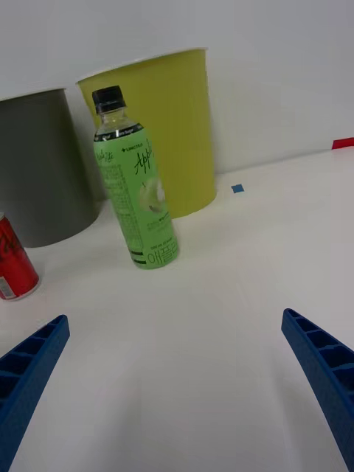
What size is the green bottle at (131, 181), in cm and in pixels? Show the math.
Actual span ≈ 20.4 cm
Edges: (107, 88), (154, 267)
Apparent span = √((154 − 107)² + (267 − 88)²) = 185 px
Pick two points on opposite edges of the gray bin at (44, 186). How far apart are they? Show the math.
Actual span ≈ 22.7 cm
Edges: (17, 97), (57, 241)
Apparent span = √((57 − 17)² + (241 − 97)²) = 149 px
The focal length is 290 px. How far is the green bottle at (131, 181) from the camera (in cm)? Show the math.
Depth = focal length × actual span ÷ apparent span = 290 × 20.4 ÷ 185 = 32.0 cm
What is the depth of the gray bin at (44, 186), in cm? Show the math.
Depth = focal length × actual span ÷ apparent span = 290 × 22.7 ÷ 149 = 44.2 cm
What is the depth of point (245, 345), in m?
0.235
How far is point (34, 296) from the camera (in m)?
0.369
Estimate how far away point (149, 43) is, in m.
0.505
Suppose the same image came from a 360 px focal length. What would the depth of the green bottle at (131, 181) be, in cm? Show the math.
Depth = focal length × actual span ÷ apparent span = 360 × 20.4 ÷ 185 = 39.7 cm
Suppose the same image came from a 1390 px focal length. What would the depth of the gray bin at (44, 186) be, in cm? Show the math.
Depth = focal length × actual span ÷ apparent span = 1390 × 22.7 ÷ 149 = 211.8 cm
